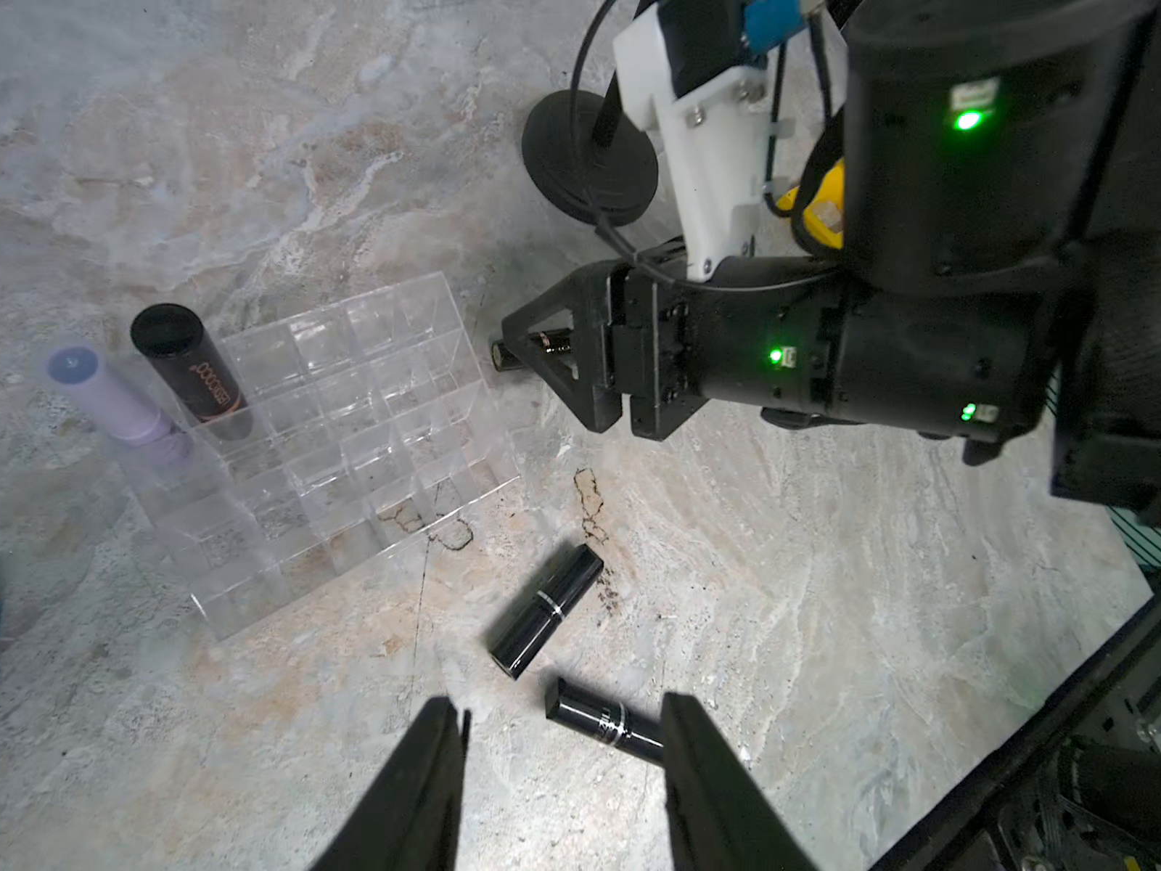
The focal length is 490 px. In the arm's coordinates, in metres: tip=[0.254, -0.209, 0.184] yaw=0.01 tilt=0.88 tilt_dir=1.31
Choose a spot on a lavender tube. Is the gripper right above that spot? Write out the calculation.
Lavender tube: pixel (101, 393)
Spot straight below the gripper: (455, 675)
Offset right in the image: about -0.129 m
Offset up in the image: about 0.083 m
Image right, in the arm's axes = (cos(yaw), sin(yaw)) = (cos(0.01), sin(0.01)) = (1.000, 0.010)
Image up, in the arm's axes = (-sin(yaw), cos(yaw)) = (-0.010, 1.000)
Move = offset right * image right + offset up * image up = -0.129 * (1.000, 0.010) + 0.083 * (-0.010, 1.000) = (-0.130, 0.082) m
Target = tip + move = (0.254, -0.209) + (-0.130, 0.082) = (0.124, -0.127) m
Length of the move = sqrt((-0.130)^2 + 0.082^2) = 0.154 m
Lined up (within 0.02 m)? 0.154 >= 0.02, so no
